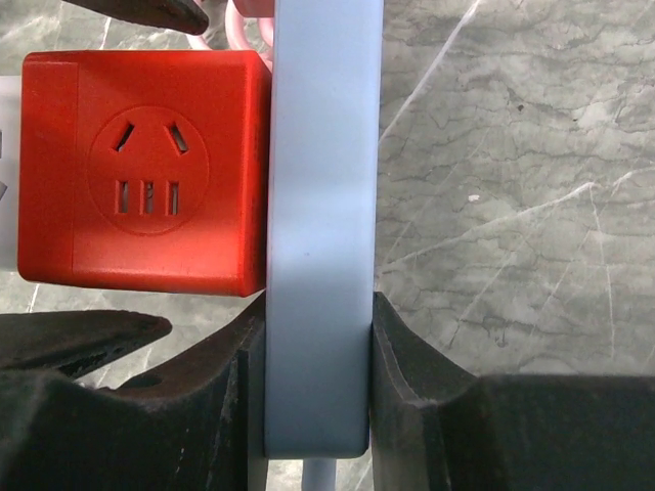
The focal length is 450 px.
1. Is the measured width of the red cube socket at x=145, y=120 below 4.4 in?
yes
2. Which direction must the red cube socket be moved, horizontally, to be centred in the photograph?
right
